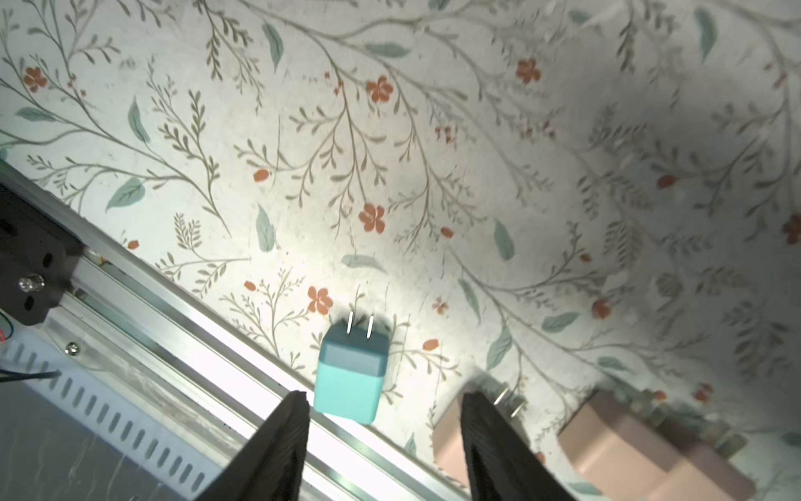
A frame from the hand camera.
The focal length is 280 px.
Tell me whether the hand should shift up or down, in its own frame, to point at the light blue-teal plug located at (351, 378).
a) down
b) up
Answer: a
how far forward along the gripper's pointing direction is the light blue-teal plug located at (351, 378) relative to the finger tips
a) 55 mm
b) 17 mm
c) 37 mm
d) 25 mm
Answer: a
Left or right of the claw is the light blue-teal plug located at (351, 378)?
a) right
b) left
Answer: b
